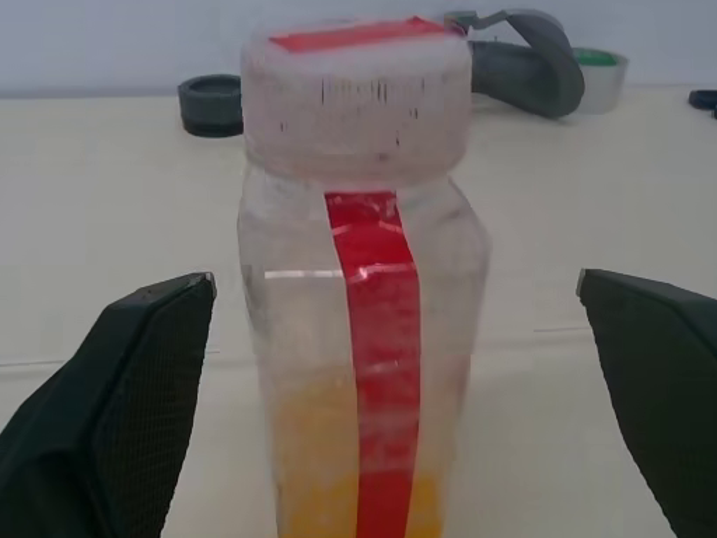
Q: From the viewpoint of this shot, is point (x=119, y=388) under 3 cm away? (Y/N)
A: N.
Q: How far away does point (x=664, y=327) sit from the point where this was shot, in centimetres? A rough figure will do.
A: About 8 cm.
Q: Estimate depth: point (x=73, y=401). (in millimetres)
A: Maybe 61 mm.
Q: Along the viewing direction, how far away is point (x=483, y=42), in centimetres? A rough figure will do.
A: Estimated at 48 cm.
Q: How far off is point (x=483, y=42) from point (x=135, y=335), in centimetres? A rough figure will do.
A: I get 49 cm.
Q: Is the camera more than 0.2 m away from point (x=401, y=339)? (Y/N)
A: N.
